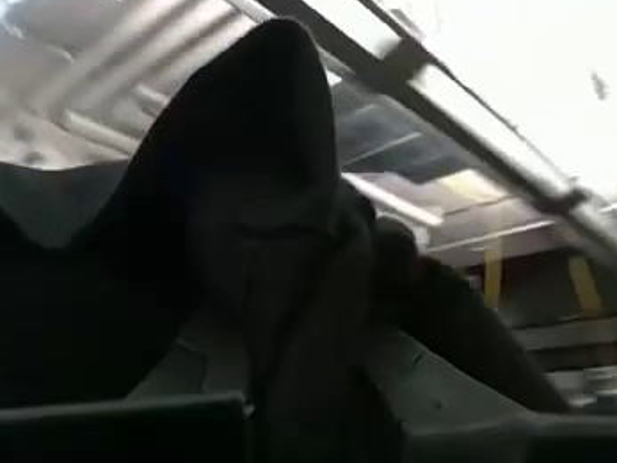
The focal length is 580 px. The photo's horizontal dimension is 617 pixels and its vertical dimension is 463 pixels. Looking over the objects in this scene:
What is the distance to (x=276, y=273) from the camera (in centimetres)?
9.5

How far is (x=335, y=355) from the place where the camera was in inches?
3.15

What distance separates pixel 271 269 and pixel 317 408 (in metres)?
0.025

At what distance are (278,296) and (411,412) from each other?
0.035 meters

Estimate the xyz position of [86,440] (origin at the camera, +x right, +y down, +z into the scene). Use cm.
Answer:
(-1.4, 1.3, 3.5)

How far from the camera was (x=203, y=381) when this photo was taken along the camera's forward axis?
66 millimetres

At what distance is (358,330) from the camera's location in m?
0.084

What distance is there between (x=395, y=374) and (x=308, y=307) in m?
0.024

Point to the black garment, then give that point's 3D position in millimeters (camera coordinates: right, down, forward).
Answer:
(269, 300), at (-6, 11, 93)

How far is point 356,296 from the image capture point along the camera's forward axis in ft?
0.301

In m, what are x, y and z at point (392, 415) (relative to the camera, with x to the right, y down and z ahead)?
(0.008, 0.019, 0.062)

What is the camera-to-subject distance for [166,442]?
0.116ft

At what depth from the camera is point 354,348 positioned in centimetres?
7.8

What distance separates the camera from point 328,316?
0.291ft
